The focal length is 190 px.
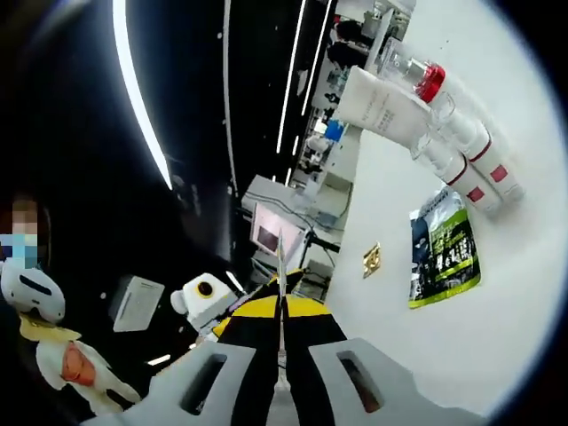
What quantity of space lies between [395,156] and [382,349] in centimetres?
44.8

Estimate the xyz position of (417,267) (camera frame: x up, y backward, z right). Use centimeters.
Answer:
(-7.4, -20.2, 19.0)

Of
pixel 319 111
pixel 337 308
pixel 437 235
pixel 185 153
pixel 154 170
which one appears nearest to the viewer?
pixel 437 235

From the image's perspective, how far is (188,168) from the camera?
0.664 m

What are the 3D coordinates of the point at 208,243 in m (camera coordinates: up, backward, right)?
(-0.176, -1.050, -0.428)

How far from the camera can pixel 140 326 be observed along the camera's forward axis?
6.628ft

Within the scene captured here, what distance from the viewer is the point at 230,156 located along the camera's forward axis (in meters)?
3.672

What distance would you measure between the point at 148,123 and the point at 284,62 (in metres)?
3.835

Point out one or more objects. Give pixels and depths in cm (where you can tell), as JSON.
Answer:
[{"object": "white tube", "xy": [380, 102], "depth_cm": 13.0}, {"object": "red-capped clear bottle", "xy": [417, 75]}]

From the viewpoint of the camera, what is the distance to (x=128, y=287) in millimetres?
1726

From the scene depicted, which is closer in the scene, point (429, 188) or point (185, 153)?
point (429, 188)

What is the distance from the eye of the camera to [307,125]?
18.366ft

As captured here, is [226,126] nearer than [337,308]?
No

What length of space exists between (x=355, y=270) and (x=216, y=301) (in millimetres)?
350

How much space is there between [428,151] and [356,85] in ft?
0.282

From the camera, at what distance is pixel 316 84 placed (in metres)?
4.639

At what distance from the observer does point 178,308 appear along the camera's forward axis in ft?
0.729

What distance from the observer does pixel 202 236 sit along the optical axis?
3.341 feet
